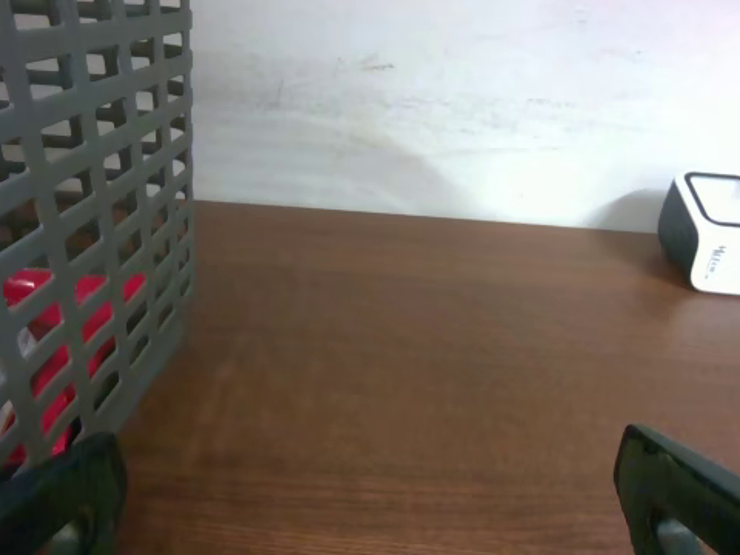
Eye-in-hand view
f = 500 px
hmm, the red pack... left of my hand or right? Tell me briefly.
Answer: Left, no doubt.
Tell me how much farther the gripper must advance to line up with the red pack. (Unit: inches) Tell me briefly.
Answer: About 5 inches along the axis.
